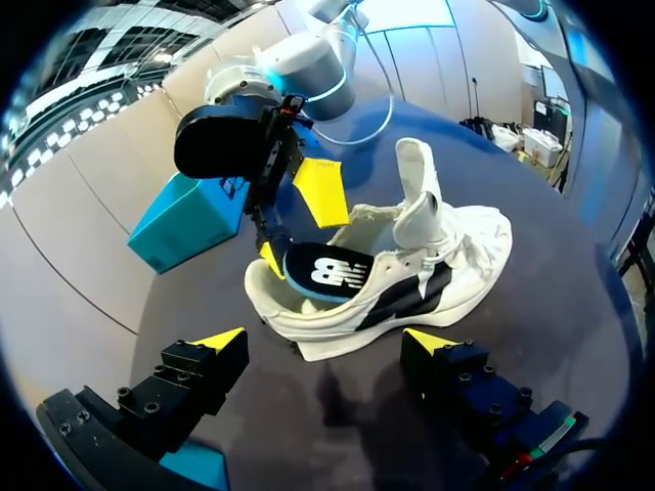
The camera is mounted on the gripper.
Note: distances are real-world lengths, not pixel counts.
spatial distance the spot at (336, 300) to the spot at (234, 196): 42.9cm
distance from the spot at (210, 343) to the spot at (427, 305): 17.0cm
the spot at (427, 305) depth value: 17.3cm
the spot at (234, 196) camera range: 48.1cm
